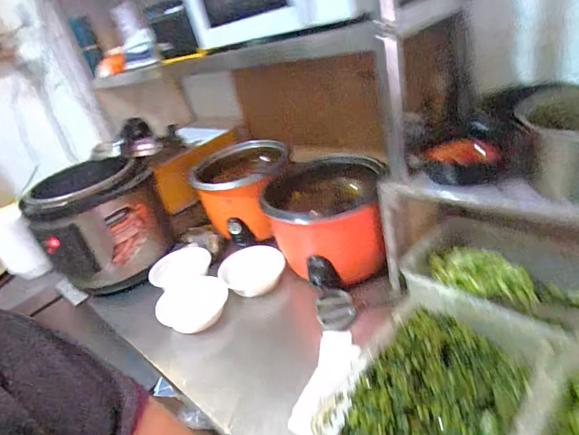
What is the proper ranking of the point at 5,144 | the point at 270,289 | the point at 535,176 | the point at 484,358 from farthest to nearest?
the point at 5,144, the point at 270,289, the point at 484,358, the point at 535,176

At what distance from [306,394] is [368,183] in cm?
47.6

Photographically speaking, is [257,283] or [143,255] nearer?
[257,283]

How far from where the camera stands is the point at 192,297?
0.866 metres

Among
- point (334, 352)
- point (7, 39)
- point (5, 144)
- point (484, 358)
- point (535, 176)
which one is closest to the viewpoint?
point (535, 176)

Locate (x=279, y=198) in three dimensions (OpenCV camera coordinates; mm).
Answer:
(-25, -47, 922)

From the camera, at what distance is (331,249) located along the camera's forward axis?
3.188 feet

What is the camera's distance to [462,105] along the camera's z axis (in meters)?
0.822

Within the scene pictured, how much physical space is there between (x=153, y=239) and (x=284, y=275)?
1.269ft

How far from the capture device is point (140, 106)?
1324mm

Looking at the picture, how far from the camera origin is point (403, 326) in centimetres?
61.1

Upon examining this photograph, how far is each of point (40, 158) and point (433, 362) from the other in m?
1.544

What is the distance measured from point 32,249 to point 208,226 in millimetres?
494

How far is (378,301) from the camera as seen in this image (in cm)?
76.7

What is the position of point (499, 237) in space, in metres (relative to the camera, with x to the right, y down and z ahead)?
(0.398, 0.038, 0.718)

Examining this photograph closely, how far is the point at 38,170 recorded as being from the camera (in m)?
1.450

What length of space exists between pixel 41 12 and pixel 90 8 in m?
0.235

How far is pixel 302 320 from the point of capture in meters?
0.780

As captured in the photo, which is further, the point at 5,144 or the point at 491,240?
the point at 5,144

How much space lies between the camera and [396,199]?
0.661 m

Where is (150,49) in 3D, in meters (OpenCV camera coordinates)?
(-0.379, -0.455, 1.011)

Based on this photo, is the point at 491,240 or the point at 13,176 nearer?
the point at 491,240

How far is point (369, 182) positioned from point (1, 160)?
4.615 ft
